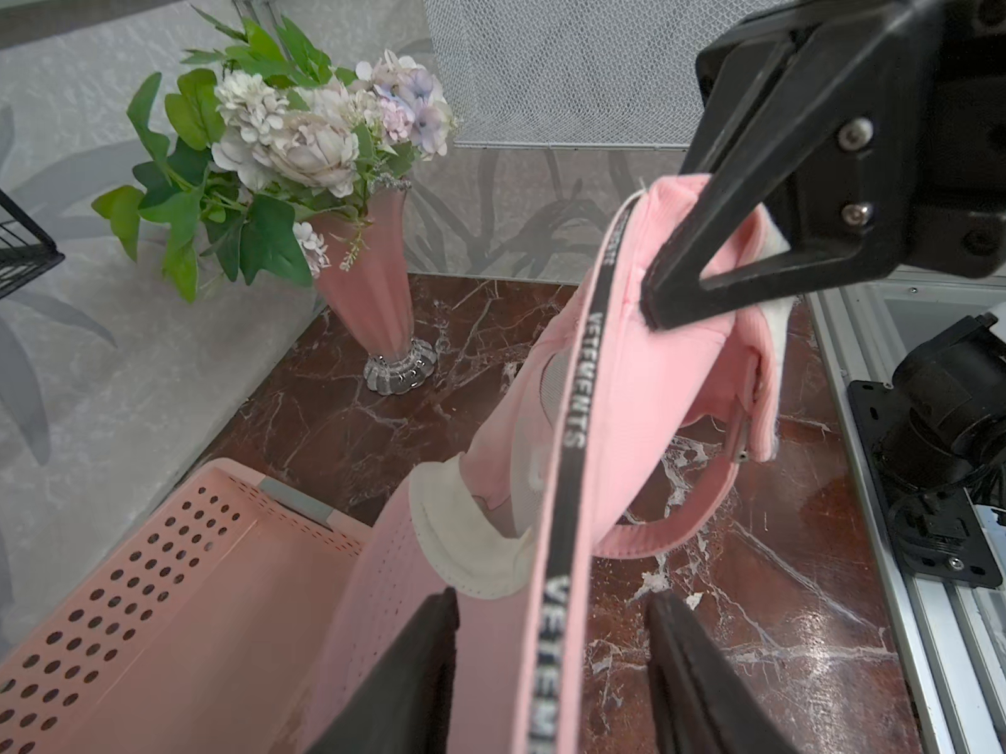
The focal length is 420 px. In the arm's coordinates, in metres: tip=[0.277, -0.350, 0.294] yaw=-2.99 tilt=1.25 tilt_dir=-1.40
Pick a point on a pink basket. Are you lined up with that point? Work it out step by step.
Pink basket: pixel (170, 661)
Going straight down, the gripper lands at: (551, 614)
Gap right in the picture: about -0.341 m
Gap up in the picture: about 0.060 m (measured in the arm's xy plane; from this camera angle, the point appears below the landing spot)
Picture right, in the arm's axes = (cos(yaw), sin(yaw)) = (cos(-2.99), sin(-2.99)) = (-0.989, -0.151)
Picture up, in the arm's axes = (-sin(yaw), cos(yaw)) = (0.151, -0.989)
Move = gap right * picture right + gap up * picture up = -0.341 * (-0.989, -0.151) + 0.060 * (0.151, -0.989) = (0.346, -0.008) m
Goal = tip + move = (0.277, -0.350) + (0.346, -0.008) = (0.623, -0.358) m
Length of the move = sqrt(0.346^2 + (-0.008)^2) = 0.346 m
Lined up (within 0.02 m)? 0.346 >= 0.02, so no
